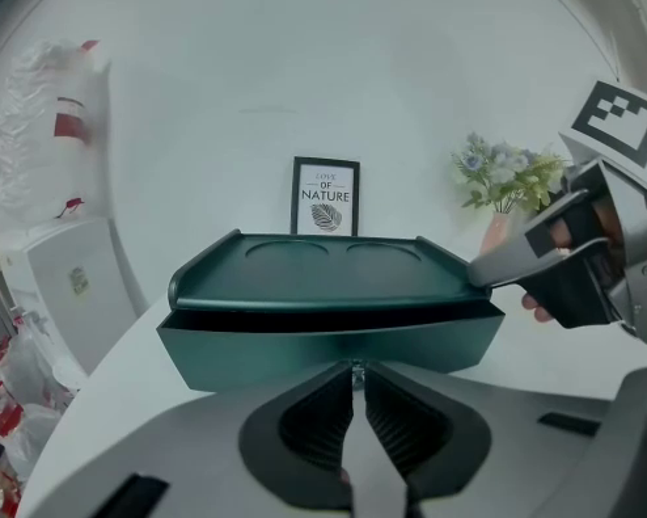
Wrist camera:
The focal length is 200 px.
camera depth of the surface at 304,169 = 16.9 inches
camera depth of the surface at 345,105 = 15.5 inches
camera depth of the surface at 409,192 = 18.5 inches
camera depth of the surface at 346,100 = 15.3 inches
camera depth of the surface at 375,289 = 5.5 inches
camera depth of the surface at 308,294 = 5.3 inches
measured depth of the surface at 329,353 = 4.6 inches
